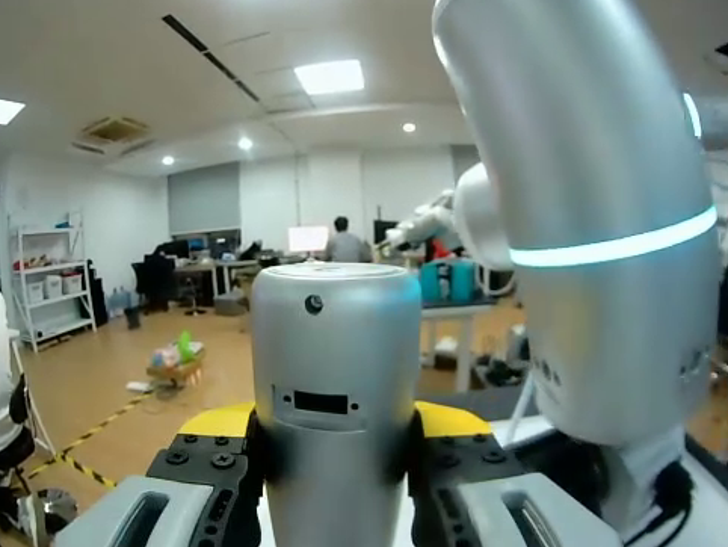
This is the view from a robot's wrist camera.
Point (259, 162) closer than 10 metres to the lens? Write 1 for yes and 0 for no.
1
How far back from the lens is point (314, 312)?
0.07 metres
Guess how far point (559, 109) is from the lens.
0.07 metres
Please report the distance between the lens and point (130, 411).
1.59 metres
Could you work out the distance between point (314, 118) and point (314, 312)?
4.04 metres
